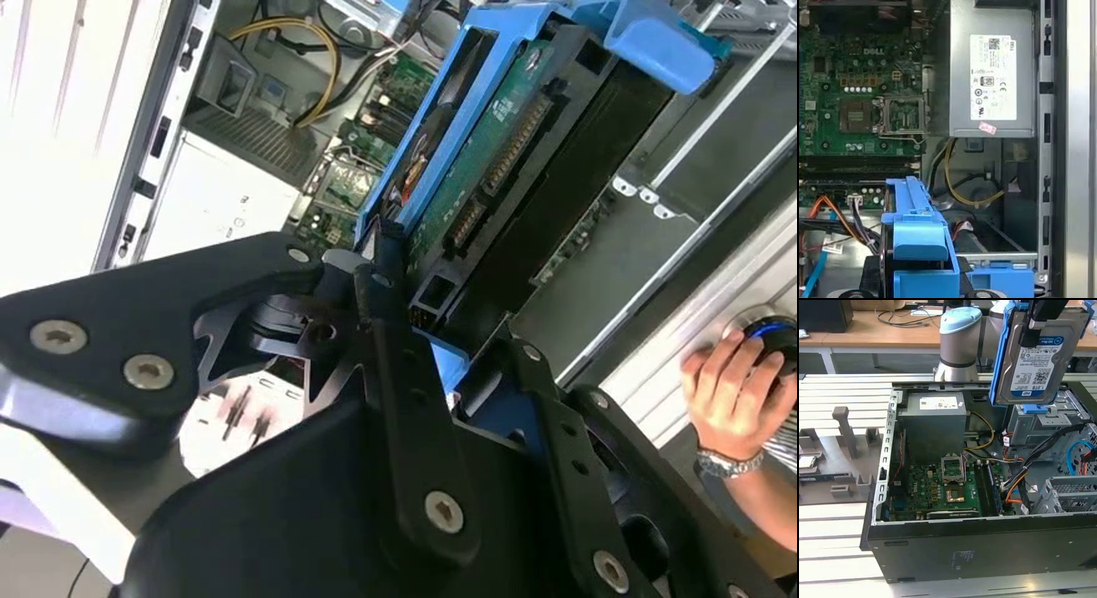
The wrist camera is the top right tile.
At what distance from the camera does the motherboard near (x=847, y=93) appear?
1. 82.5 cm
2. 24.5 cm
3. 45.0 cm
3
